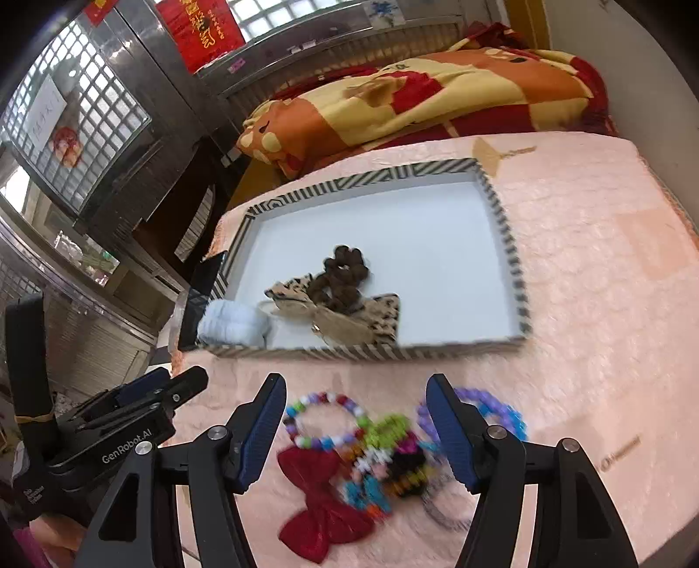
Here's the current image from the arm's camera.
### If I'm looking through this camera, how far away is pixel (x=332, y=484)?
18.2 cm.

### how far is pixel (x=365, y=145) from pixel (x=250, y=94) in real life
41.5 cm.

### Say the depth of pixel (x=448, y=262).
24.7 cm.

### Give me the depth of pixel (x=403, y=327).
23.3 cm.

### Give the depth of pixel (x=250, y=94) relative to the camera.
47.3 cm.

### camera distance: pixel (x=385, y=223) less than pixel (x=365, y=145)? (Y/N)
Y.

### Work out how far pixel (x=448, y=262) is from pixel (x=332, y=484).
22.4 cm.

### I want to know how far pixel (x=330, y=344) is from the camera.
23.2 cm.

